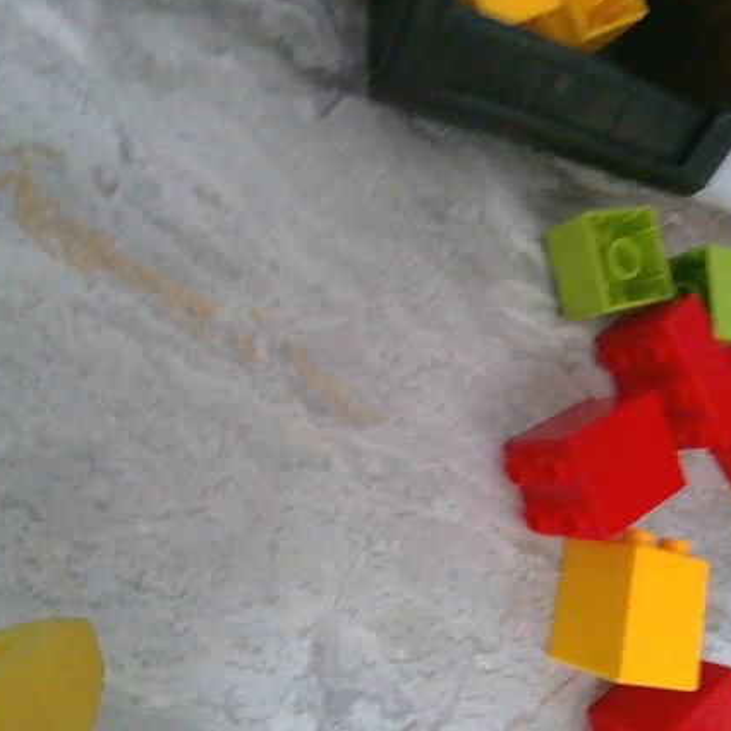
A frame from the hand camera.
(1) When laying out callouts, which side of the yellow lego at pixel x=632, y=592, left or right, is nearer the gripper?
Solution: Left.
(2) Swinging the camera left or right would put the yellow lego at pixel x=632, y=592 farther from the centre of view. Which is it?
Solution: Left.
